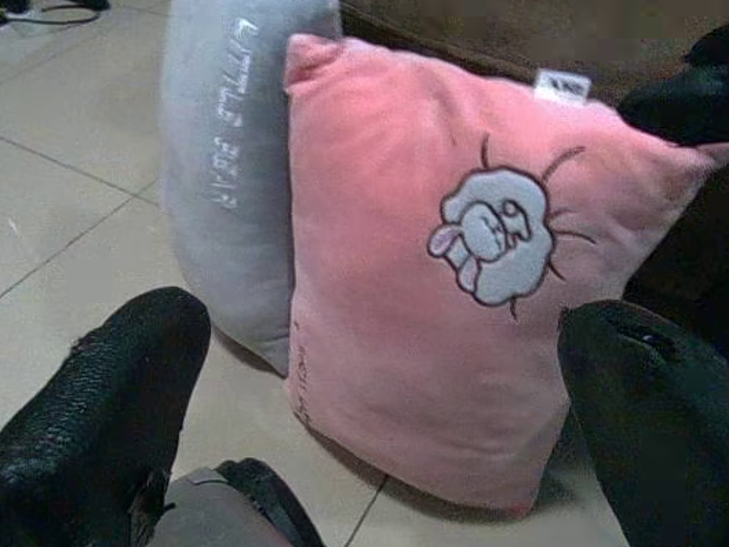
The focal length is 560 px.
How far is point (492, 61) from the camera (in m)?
0.39
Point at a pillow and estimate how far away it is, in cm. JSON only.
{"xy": [465, 205], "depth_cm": 33.4}
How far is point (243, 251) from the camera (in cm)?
51.5
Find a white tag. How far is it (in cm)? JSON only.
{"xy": [557, 87], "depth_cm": 32.3}
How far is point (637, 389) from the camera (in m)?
0.08
